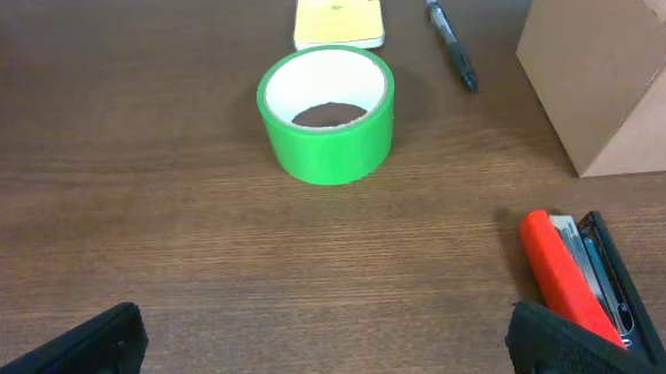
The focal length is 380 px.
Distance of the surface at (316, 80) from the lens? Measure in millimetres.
Somewhere near 283 millimetres.
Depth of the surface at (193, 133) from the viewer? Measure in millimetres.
About 304 millimetres from the camera.
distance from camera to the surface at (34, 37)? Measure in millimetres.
Somewhere near 420 millimetres.
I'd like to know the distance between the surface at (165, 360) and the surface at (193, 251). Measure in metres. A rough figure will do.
Approximately 0.07 metres.
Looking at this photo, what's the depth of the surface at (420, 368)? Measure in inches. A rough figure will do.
About 7 inches.
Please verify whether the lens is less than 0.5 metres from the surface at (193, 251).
Yes.
